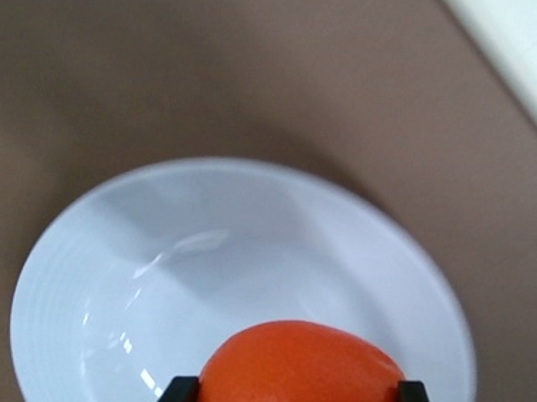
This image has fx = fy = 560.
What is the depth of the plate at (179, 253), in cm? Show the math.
Real size ≈ 20.2 cm
Edge pixels: (12, 316), (451, 289)
Apparent size = √((451 − 12)² + (316 − 289)²) = 440 px
Depth = focal length × real size / apparent size = 560 × 20.2 / 440 = 25.7 cm
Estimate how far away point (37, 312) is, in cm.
25.8
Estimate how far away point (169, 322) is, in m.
0.274
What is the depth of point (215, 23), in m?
0.228
